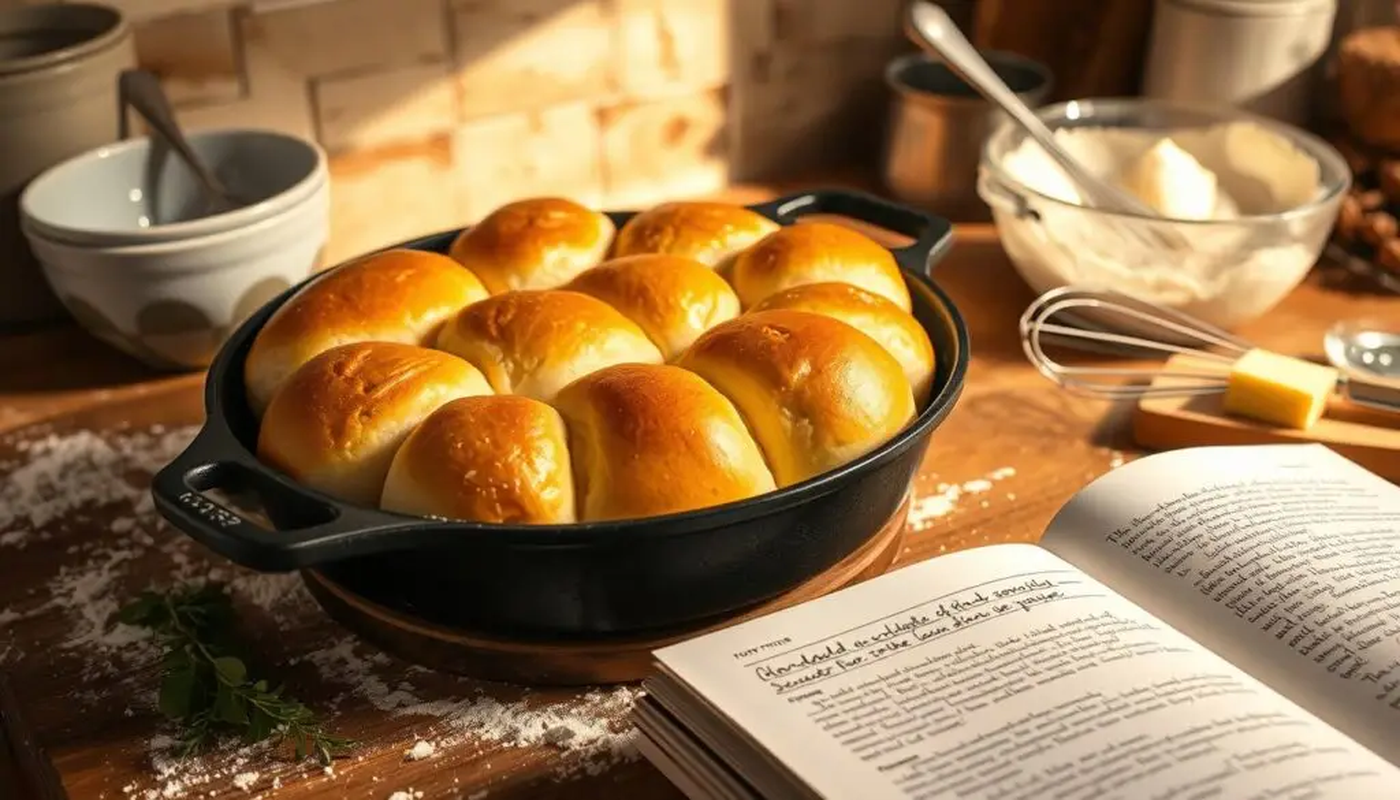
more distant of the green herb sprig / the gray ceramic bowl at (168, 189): the gray ceramic bowl
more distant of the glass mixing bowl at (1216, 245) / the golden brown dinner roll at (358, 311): the glass mixing bowl
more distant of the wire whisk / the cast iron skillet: the wire whisk
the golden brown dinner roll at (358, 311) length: 103 mm
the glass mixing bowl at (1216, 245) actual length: 179 mm
